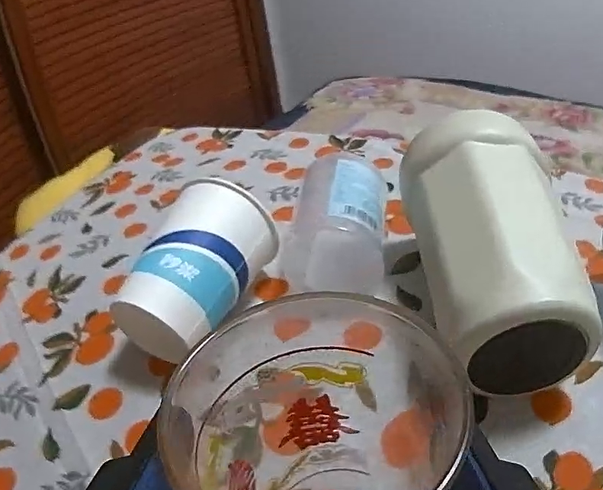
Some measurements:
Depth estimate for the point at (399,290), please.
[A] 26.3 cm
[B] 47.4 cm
[A]
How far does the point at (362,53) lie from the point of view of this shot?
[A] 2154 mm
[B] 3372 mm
[A]
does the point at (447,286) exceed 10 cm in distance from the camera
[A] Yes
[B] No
[A]
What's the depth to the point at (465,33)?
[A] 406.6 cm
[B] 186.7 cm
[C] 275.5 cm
[B]
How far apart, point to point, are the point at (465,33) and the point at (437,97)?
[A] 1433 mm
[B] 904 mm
[B]
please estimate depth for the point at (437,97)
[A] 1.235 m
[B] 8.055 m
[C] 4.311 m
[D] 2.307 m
[A]
